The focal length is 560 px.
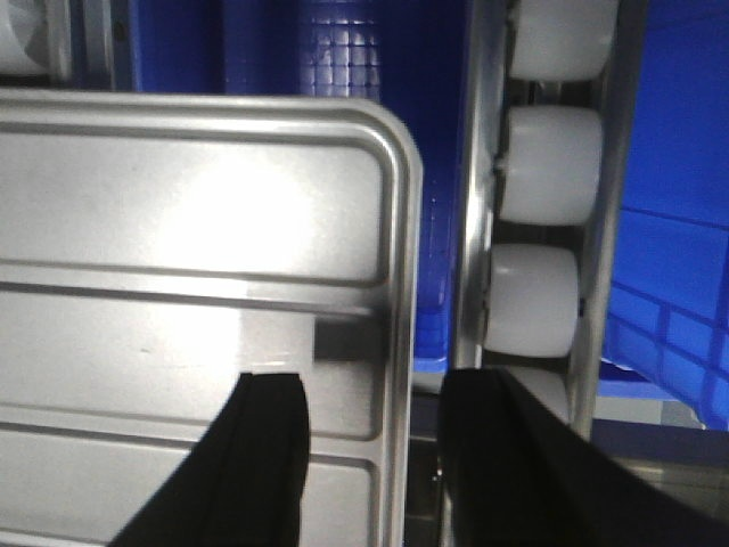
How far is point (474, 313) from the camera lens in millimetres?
164

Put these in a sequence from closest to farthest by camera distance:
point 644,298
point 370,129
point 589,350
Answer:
point 370,129 < point 589,350 < point 644,298

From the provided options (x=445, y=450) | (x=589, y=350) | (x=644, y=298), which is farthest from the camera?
(x=644, y=298)

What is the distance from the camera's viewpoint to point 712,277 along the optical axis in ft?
1.253

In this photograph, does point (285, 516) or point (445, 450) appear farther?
point (445, 450)

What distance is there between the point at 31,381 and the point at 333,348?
0.091 metres

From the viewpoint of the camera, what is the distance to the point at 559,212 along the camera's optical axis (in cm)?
15.2

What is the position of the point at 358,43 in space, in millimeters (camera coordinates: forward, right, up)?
(684, -7, 255)

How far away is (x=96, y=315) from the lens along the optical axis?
158 mm

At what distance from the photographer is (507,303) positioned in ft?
0.510

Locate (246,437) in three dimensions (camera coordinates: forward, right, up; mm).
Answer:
(88, -18, -28)

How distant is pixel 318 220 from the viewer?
141mm

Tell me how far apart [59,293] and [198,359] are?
43mm

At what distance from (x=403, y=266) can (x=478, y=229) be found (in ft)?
0.111

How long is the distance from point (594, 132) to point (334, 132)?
67 mm

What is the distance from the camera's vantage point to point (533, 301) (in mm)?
154

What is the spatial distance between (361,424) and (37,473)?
0.335 ft

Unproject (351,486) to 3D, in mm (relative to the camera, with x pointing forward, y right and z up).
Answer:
(158, -4, -64)

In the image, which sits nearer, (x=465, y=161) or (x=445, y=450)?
(x=445, y=450)

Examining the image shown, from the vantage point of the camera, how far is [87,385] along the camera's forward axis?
16.4 cm

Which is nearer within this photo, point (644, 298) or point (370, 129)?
point (370, 129)

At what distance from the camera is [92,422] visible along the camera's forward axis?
0.547ft
